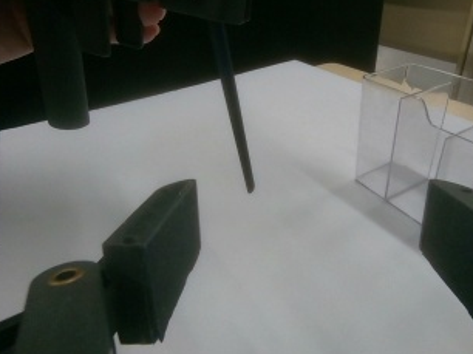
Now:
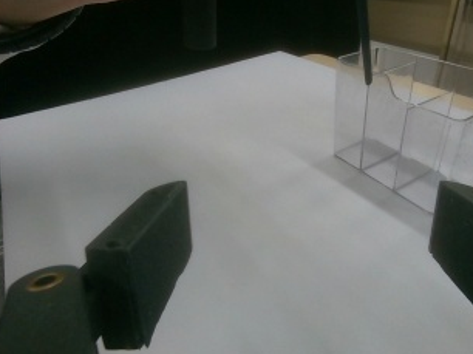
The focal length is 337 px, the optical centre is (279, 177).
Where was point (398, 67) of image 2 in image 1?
[432, 88]
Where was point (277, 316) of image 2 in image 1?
out of view
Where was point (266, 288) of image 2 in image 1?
[281, 344]
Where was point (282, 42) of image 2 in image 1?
[296, 50]
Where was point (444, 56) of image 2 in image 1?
[462, 65]
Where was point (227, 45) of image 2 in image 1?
[240, 51]
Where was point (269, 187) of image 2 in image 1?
[284, 216]
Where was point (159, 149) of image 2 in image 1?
[166, 167]
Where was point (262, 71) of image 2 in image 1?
[276, 82]
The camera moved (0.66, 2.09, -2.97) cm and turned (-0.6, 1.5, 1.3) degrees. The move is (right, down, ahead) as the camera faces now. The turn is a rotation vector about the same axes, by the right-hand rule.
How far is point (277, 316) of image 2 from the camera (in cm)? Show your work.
In image 1: out of view, so can't triangulate
Estimated depth ≈ 20.9 cm
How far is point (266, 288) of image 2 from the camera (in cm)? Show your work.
In image 1: (281, 344)
Lens distortion: small
Corrected for the turn = (281, 344) rotated by (0.6, -1.5, -1.3) degrees = (276, 340)
Parallax in y = 340 − 288 = 52 px
Pixels from centre = 340 − 177 = 163 px
Depth = (focal length × move down − pixels from centre × move ahead) / parallax = (337 × 2.09 − 163 × (-2.97)) / 52 = (704.33 − (-484.11)) / 52 = 1188.44 / 52 = 22.9 cm
